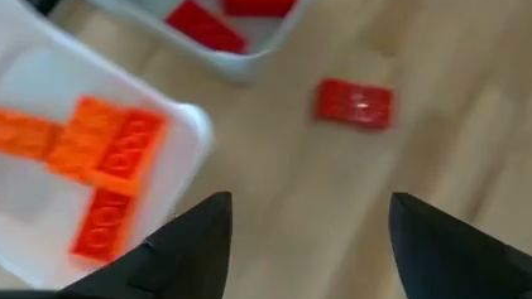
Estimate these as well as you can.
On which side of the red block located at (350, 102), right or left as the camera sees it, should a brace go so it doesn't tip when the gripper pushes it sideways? right
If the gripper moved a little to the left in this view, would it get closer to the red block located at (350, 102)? no
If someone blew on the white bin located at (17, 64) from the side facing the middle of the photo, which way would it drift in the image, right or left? left
